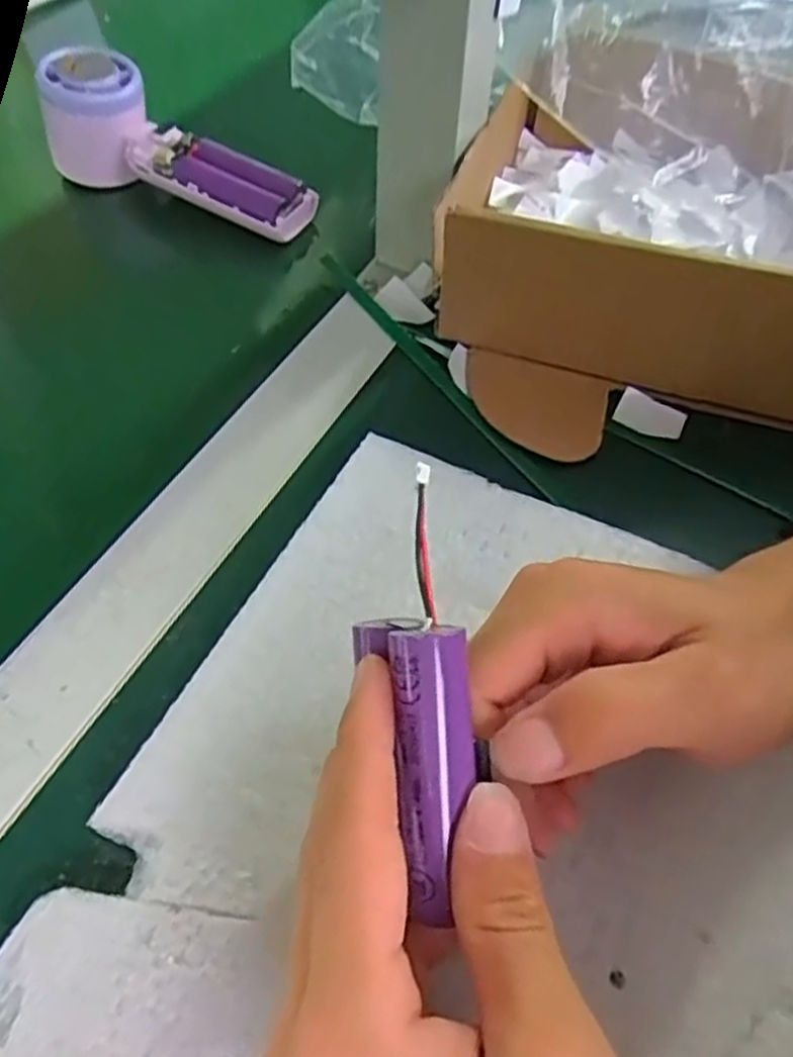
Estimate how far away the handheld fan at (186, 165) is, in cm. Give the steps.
Edge pixels: (38, 62), (290, 242)
True size ~ 17.5 cm
Size in pixels = sqrt((290 - 38)**2 + (242 - 62)**2) = 310 px
Focal length ~ 780 px
Depth = focal length * true size / size in pixels = 780 * 17.5 / 310 = 44.0 cm
